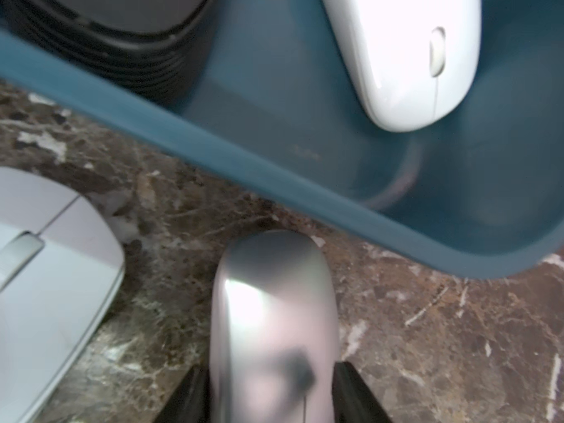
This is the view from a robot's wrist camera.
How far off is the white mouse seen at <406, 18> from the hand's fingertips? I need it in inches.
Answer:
about 5.2 in
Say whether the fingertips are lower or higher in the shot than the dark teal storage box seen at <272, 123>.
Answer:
lower
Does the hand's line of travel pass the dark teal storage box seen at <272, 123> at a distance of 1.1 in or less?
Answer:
nope
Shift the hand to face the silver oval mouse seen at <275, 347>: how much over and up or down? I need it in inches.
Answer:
right by 0.1 in, up by 0.4 in
